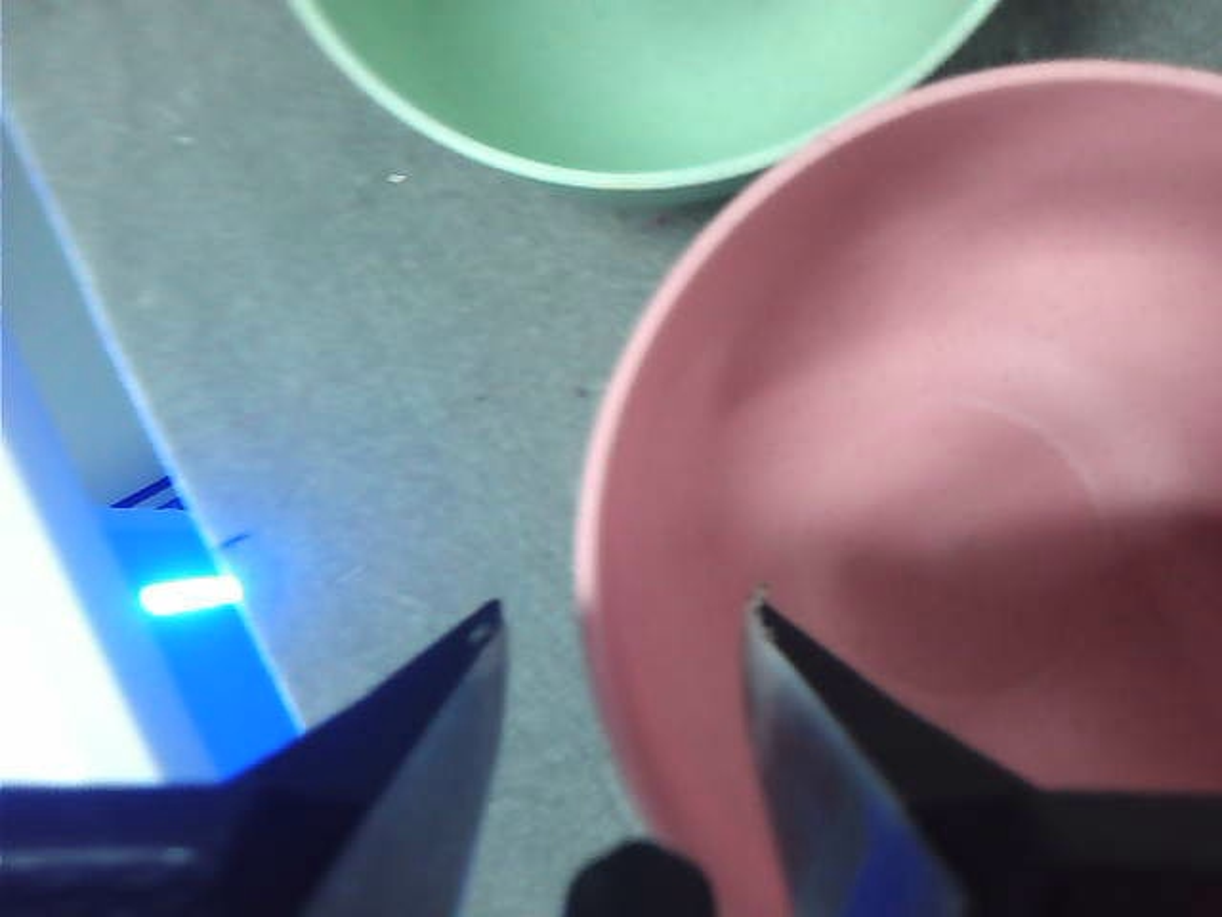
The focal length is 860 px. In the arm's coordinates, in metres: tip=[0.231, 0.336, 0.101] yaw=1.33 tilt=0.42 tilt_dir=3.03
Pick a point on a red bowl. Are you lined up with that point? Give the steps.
Red bowl: at (955, 440)
Where the gripper would land: (626, 620)
Offset right in the image ≈ 0.073 m
Offset up in the image ≈ 0.033 m
Image right, in the arm's axes = (cos(yaw), sin(yaw)) = (cos(1.33), sin(1.33)) = (0.238, 0.971)
Image up, in the arm's axes = (-sin(yaw), cos(yaw)) = (-0.971, 0.238)
Move = offset right × image right + offset up × image up = 0.073 × (0.238, 0.971) + 0.033 × (-0.971, 0.238) = (-0.015, 0.079) m
Goal = tip + move = (0.231, 0.336) + (-0.015, 0.079) = (0.216, 0.415) m
Distance to move = √((-0.015)² + 0.079²) = 0.080 m
Lined up (within 0.02 m)? 0.080 ≥ 0.02, so no
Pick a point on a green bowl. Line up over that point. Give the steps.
Green bowl: at (659, 86)
Where the gripper would land: (626, 620)
Offset right in the image ≈ 0.004 m
Offset up in the image ≈ 0.118 m
Image right, in the arm's axes = (cos(yaw), sin(yaw)) = (cos(1.33), sin(1.33)) = (0.238, 0.971)
Image up, in the arm's axes = (-sin(yaw), cos(yaw)) = (-0.971, 0.238)
Move = offset right × image right + offset up × image up = 0.004 × (0.238, 0.971) + 0.118 × (-0.971, 0.238) = (-0.114, 0.032) m
Goal = tip + move = (0.231, 0.336) + (-0.114, 0.032) = (0.117, 0.368) m
Distance to move = √((-0.114)² + 0.032²) = 0.118 m
Lined up to begin with (within 0.02 m)? 0.118 ≥ 0.02, so no
